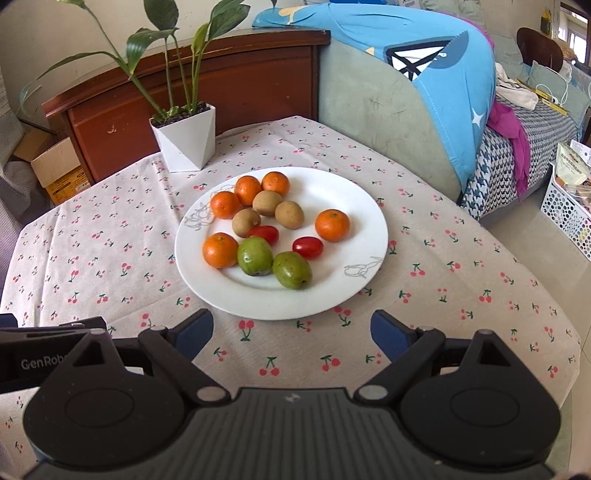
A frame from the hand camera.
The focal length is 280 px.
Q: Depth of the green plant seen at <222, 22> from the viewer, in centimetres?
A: 29.0 cm.
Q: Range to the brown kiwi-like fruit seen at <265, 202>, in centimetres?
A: 26.9 cm.
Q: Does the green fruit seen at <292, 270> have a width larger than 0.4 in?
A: Yes.
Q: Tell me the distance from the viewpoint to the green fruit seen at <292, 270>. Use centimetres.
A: 20.8 cm.
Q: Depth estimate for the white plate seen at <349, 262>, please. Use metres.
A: 0.232 m.
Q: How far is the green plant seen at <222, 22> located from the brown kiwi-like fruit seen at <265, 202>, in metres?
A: 0.294 m.
